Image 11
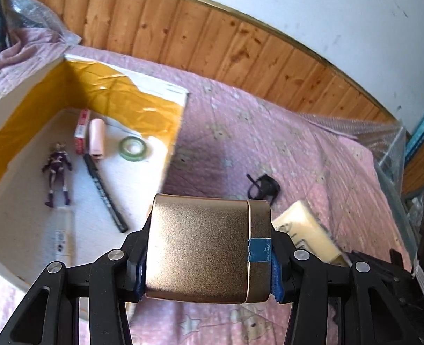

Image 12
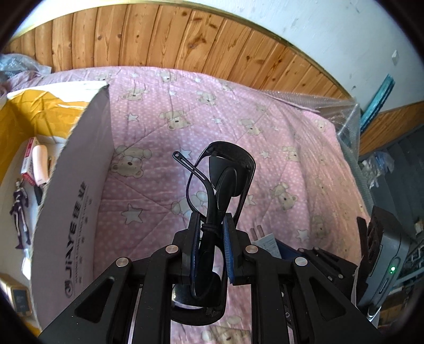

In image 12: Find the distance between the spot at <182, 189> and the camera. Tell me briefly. Estimated at 9.1 inches.
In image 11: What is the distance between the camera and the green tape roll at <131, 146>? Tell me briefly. Approximately 13.4 inches.
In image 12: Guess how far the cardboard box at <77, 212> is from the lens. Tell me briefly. Around 4.1 inches.
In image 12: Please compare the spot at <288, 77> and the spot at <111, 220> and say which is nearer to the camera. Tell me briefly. The spot at <111, 220>, by the look of it.
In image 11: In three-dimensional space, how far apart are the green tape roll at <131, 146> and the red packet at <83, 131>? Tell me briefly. Best guess: 3.4 inches.
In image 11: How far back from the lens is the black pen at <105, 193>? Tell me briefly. Depth: 10.4 inches.
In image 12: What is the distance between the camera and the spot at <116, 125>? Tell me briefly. Roughly 9.8 inches.
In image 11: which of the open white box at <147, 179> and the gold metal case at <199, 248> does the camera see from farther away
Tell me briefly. The open white box, by depth.
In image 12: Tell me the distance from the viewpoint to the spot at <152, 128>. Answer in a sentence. That's 10.7 inches.
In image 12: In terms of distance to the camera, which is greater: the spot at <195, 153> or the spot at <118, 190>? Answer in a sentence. That would be the spot at <195, 153>.
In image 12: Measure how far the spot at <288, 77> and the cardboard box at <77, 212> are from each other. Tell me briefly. ~26.9 inches
